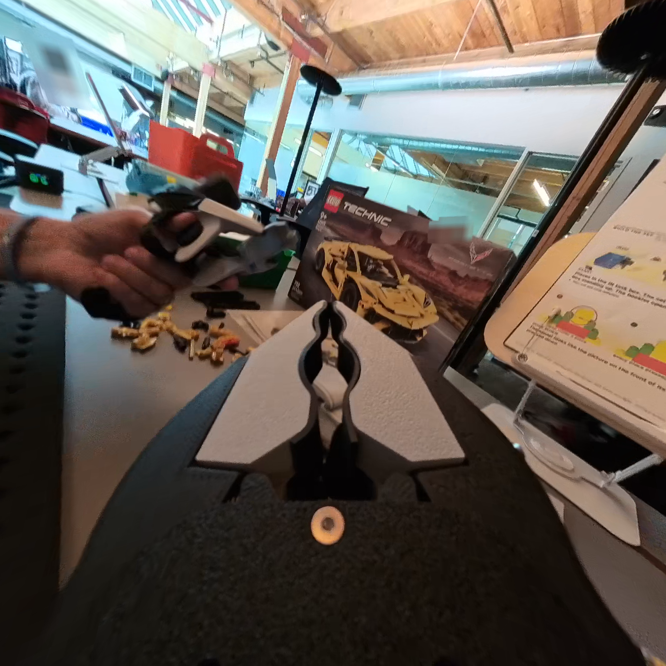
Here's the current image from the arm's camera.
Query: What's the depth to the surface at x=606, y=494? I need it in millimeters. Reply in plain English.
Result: The picture puts the surface at x=606, y=494 at a depth of 414mm.
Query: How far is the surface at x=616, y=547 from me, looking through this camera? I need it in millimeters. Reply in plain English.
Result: Looking through the camera, the surface at x=616, y=547 is about 324mm away.
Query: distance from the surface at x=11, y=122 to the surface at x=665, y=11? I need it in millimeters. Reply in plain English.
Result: Measured in 3D, the distance from the surface at x=11, y=122 to the surface at x=665, y=11 is 3649mm.
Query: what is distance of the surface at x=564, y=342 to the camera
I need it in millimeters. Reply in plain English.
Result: The range from the camera to the surface at x=564, y=342 is 389mm.
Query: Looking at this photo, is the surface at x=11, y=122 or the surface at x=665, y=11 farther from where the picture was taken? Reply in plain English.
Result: Of the surface at x=11, y=122 and the surface at x=665, y=11, the one with the larger depth is the surface at x=11, y=122.
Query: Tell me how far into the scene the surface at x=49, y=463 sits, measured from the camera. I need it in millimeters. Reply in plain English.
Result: The distance between the lens and the surface at x=49, y=463 is 172mm.
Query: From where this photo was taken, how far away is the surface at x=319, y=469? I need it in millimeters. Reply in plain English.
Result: The range from the camera to the surface at x=319, y=469 is 252mm.
